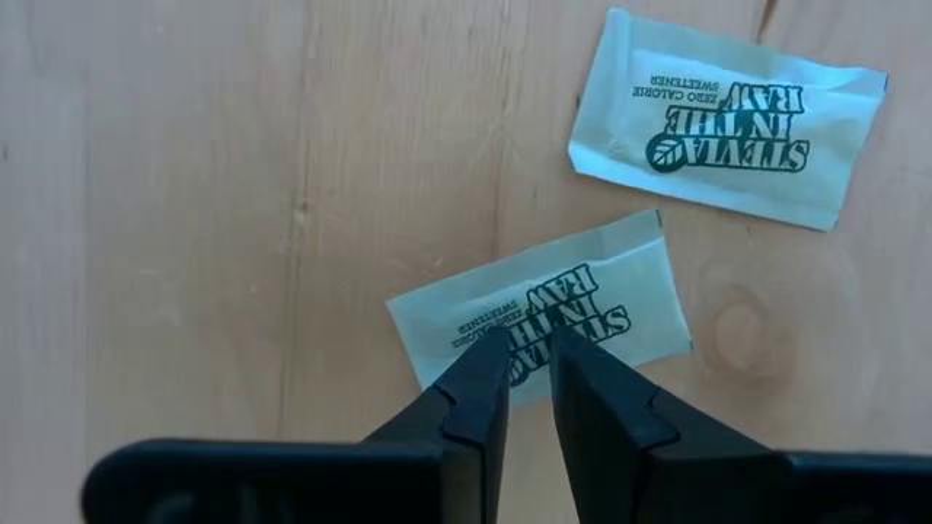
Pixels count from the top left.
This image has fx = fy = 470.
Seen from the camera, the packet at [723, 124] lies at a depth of 9.0 centimetres.
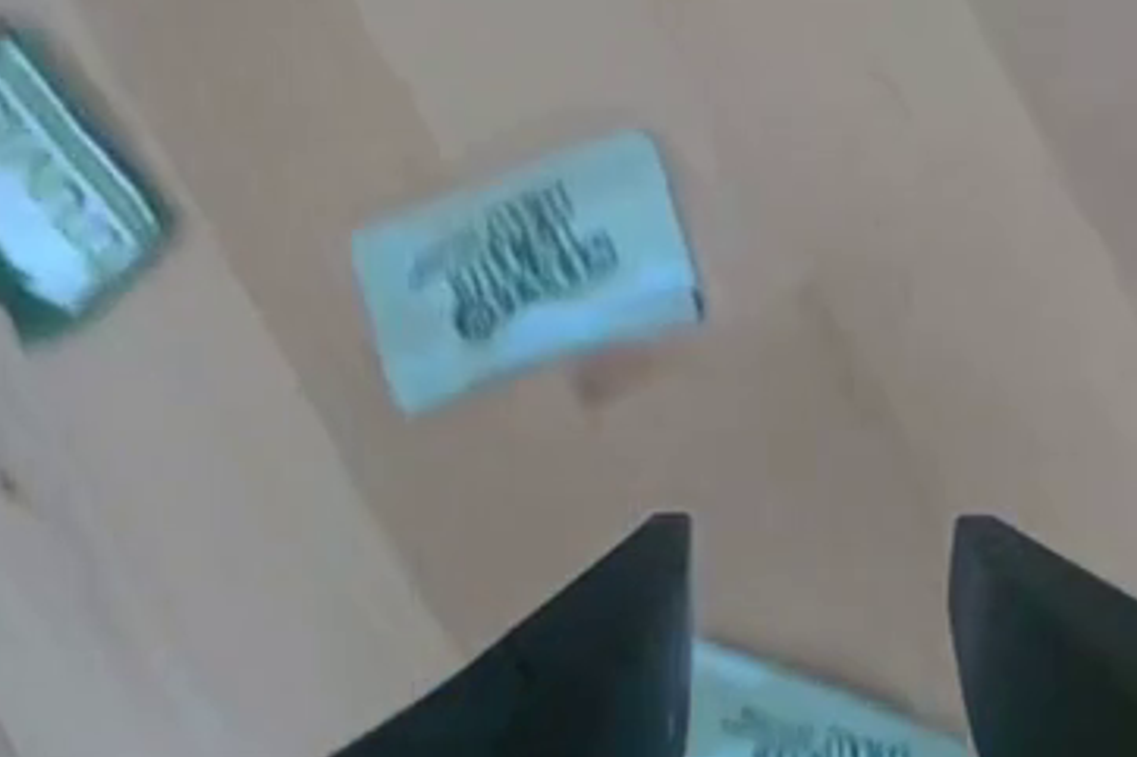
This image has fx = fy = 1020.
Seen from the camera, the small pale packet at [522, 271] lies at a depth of 18.4 centimetres.
